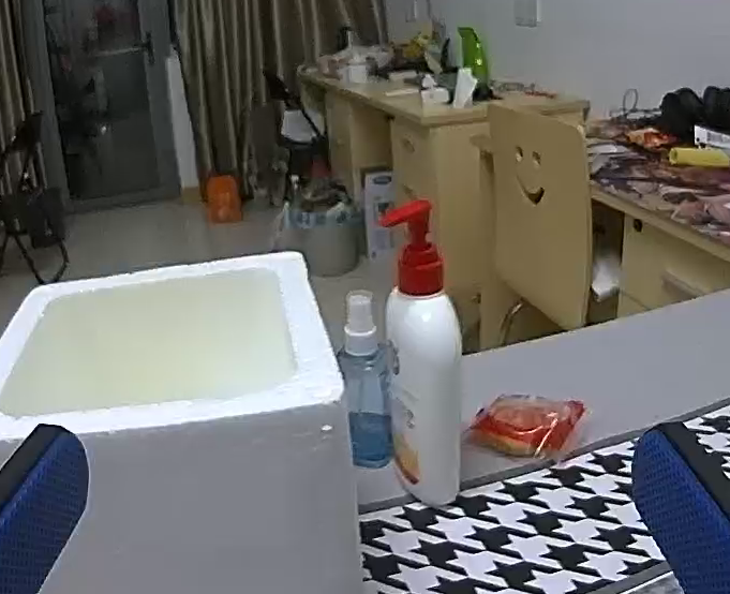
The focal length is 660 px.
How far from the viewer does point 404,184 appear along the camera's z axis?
2169 millimetres

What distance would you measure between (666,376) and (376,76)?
2.521 m

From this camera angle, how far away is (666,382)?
1.739 feet

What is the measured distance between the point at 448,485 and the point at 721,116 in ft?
3.958

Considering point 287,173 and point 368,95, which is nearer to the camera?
point 368,95

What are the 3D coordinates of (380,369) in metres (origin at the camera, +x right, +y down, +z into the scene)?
(0.010, 0.049, 0.442)

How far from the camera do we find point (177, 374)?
0.414 m

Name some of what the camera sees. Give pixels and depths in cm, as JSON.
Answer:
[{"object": "small blue spray bottle", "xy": [367, 390], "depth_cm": 44.9}, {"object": "glossy red packet", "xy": [525, 425], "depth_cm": 46.4}, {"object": "houndstooth cloth", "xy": [515, 551], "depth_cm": 38.1}, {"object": "white foam box", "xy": [161, 433], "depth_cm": 25.5}, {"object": "smooth pump bottle", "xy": [423, 380], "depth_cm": 38.8}]

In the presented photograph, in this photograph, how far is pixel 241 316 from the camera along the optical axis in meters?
0.408

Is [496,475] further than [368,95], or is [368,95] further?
[368,95]

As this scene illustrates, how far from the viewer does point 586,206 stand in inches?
43.98

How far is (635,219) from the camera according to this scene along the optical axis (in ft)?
3.418

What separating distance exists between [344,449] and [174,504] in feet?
0.258

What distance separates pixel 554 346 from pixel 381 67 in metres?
2.494

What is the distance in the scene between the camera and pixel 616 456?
45.2 cm

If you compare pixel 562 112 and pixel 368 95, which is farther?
pixel 368 95

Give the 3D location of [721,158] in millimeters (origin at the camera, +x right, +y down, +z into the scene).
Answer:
(696, -256, 1130)

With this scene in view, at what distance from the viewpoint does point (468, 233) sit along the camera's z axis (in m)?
1.970
